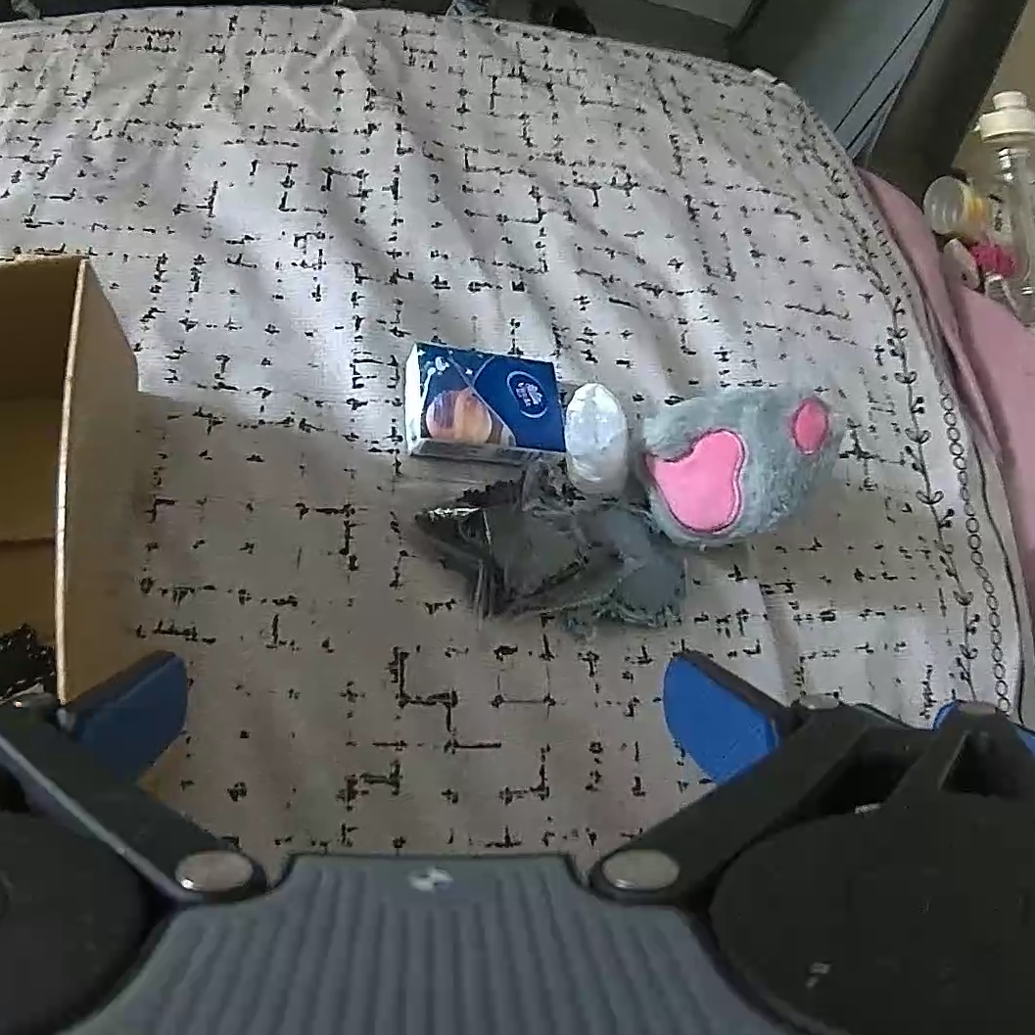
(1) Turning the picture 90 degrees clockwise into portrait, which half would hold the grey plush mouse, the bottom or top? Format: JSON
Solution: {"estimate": "bottom"}
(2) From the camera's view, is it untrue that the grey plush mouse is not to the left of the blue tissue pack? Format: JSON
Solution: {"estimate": "no"}
